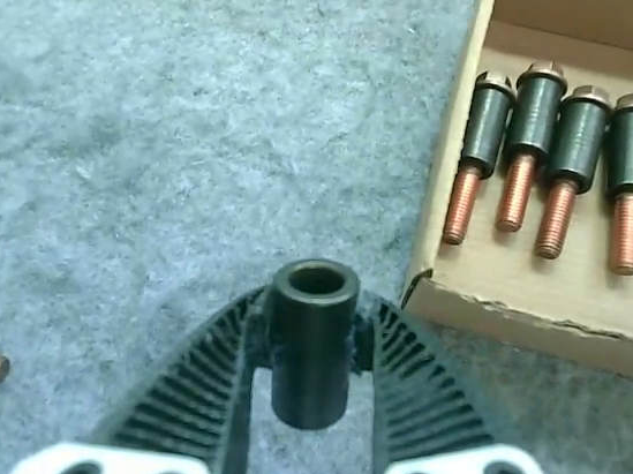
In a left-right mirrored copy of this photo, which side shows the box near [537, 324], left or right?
Left
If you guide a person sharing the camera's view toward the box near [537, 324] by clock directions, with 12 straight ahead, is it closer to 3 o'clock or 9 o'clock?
3 o'clock
